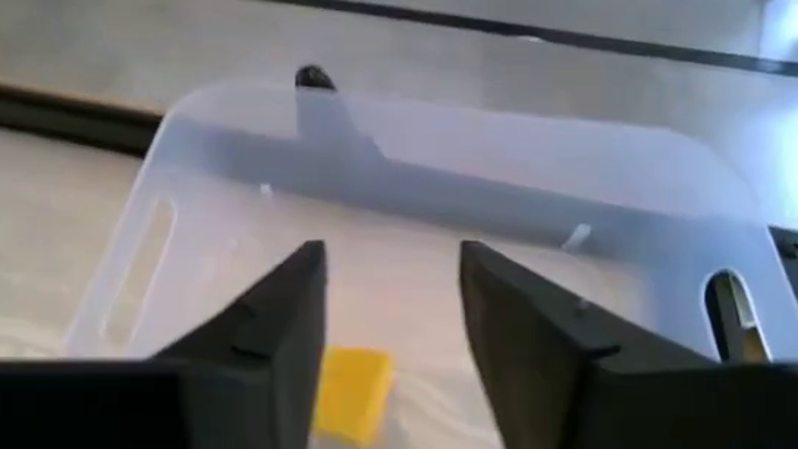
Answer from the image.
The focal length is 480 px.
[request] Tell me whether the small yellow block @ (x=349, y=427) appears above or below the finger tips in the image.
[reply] The small yellow block @ (x=349, y=427) appears below the finger tips in the image.
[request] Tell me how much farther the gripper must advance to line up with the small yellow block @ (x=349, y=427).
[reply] Around 3.9 centimetres to go.
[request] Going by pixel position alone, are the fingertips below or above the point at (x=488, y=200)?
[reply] The fingertips appear below the point at (x=488, y=200) in the 2D image.
